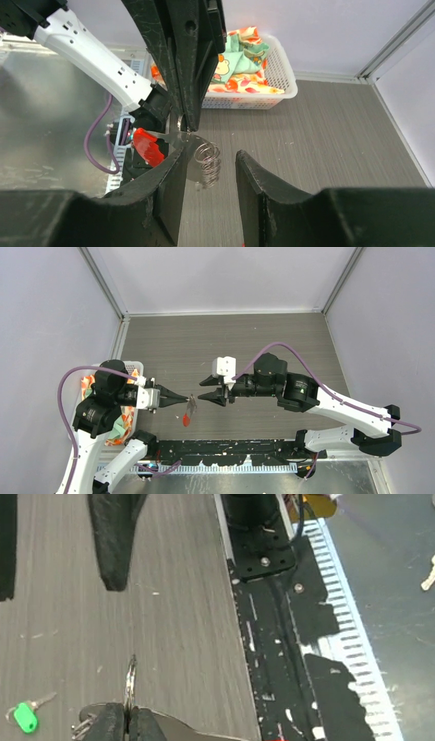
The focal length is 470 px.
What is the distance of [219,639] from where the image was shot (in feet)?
1.858

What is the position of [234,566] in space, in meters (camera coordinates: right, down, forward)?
(0.017, -0.063, 0.620)

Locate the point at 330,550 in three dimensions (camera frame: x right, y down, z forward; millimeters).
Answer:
(131, -79, 609)

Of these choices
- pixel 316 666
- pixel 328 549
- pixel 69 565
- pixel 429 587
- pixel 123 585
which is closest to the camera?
pixel 123 585

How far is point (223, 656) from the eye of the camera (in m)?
0.552

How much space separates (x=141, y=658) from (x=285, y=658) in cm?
16.8

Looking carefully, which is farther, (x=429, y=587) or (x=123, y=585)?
(x=429, y=587)

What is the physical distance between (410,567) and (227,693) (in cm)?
24.9

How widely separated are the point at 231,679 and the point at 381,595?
18.8 cm

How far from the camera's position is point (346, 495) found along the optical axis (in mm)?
654

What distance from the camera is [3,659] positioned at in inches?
23.56

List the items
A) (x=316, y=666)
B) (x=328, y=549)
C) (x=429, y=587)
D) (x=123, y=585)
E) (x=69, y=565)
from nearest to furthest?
(x=123, y=585)
(x=316, y=666)
(x=429, y=587)
(x=328, y=549)
(x=69, y=565)

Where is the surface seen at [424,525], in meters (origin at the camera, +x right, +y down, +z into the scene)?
(0.234, -0.104, 0.606)

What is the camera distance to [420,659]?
51.3 centimetres

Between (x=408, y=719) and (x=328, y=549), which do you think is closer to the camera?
(x=408, y=719)

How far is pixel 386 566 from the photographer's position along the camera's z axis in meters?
0.583

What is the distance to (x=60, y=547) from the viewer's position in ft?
2.296

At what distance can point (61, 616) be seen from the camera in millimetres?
623

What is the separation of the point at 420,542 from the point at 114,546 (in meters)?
0.530

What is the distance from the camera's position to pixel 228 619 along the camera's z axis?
0.579 metres

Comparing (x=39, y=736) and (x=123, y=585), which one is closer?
(x=123, y=585)

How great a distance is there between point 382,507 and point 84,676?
1.379 ft

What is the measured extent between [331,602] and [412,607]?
0.080m
